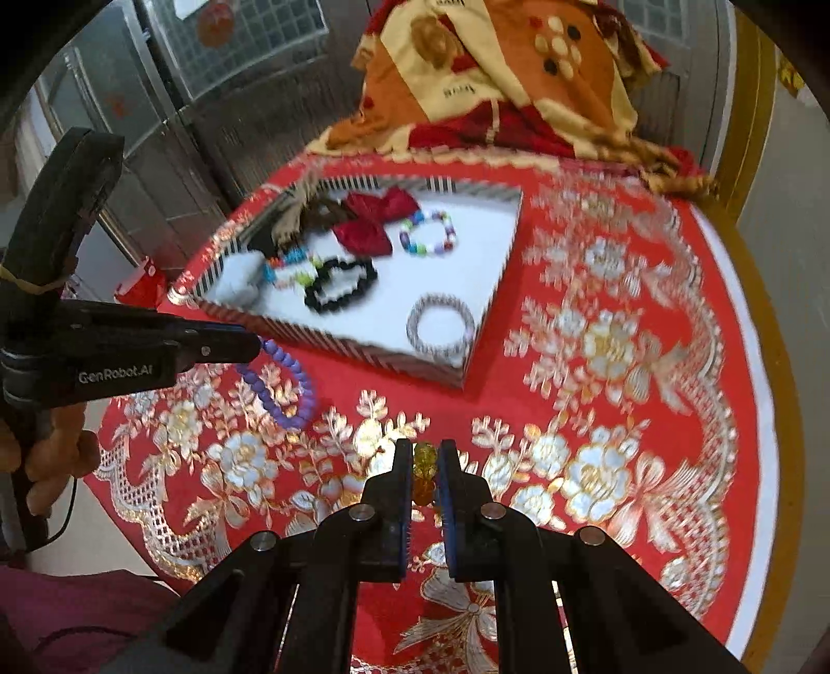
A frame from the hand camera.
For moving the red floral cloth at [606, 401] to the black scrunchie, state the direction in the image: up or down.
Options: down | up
up
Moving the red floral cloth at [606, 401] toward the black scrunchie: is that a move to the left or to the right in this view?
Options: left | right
left
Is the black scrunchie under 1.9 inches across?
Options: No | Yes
No
